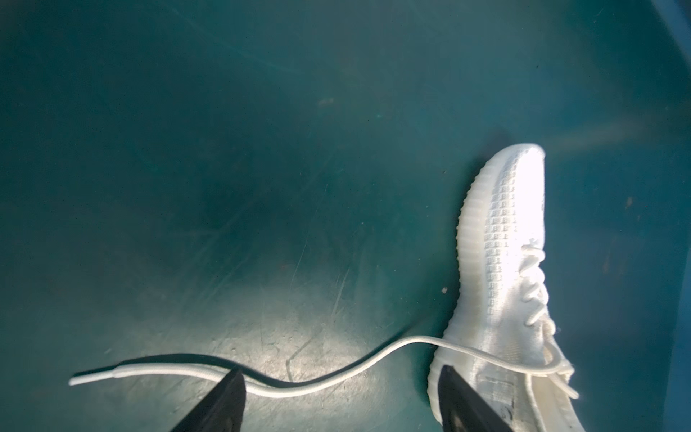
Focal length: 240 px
measured depth of the surface at (321, 317):
0.171 metres
the surface at (338, 280) distance from viewpoint:
0.174 metres
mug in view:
no
